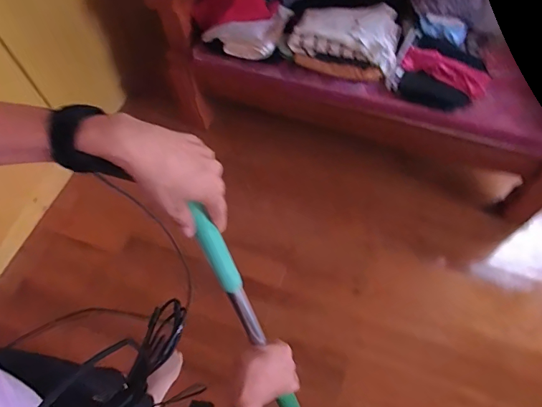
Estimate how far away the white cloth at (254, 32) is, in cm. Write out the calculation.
Edges: (202, 40), (293, 11)
Real size ~ 31.3 cm
Size in pixels = sqrt((293 - 202)**2 + (40 - 11)**2) = 96 px
Focal length ~ 400 px
Distance from the camera = focal length * real size / size in pixels = 400 * 31.3 / 96 = 130.4 cm
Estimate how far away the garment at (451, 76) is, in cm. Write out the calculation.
Edges: (405, 54), (486, 90)
Real size ~ 28.7 cm
Size in pixels = sqrt((486 - 405)**2 + (90 - 54)**2) = 89 px
Distance from the camera = focal length * real size / size in pixels = 400 * 28.7 / 89 = 129.0 cm
